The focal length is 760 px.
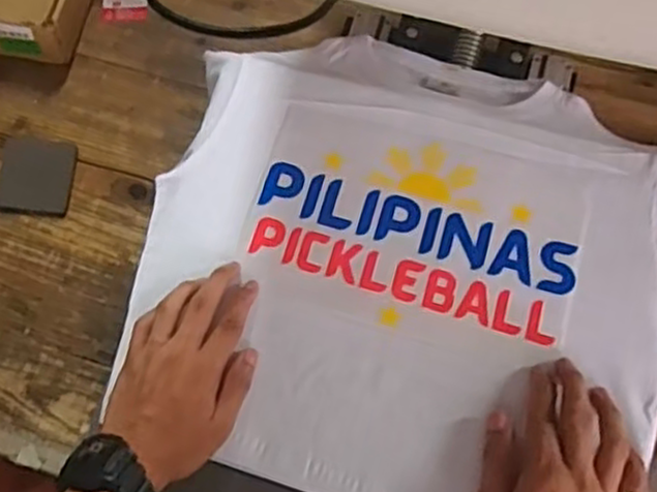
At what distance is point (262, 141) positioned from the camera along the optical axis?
640 millimetres

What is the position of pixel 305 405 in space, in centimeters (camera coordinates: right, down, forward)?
(-2.0, 11.8, 57.8)

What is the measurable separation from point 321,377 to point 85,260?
0.290 metres

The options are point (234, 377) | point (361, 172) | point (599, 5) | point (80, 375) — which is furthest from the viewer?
point (80, 375)

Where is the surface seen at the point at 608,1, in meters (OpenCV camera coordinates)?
(0.090, -0.081, 0.256)

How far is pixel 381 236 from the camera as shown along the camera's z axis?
62.4 centimetres

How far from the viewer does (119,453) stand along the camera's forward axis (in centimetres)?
49.5

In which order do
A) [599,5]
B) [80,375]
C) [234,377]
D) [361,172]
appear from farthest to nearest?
[80,375] → [361,172] → [234,377] → [599,5]

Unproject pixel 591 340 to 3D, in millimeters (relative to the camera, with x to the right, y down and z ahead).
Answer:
(192, 68, 606)

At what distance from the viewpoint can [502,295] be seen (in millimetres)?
612

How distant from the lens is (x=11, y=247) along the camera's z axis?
2.395 ft

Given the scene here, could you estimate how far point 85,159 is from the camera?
0.755m

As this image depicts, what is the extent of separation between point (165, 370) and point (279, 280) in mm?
120

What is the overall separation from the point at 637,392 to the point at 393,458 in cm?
18.3

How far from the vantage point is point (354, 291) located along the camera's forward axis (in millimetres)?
607

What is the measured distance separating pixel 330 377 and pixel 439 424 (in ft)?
0.274

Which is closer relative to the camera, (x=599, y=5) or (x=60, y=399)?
(x=599, y=5)

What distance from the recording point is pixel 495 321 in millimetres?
606

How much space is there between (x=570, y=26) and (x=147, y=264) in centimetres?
42.2

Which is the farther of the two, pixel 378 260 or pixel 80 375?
pixel 80 375

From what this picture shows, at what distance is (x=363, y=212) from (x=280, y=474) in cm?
21.4

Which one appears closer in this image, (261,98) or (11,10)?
(261,98)

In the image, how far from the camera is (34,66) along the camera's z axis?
788 millimetres
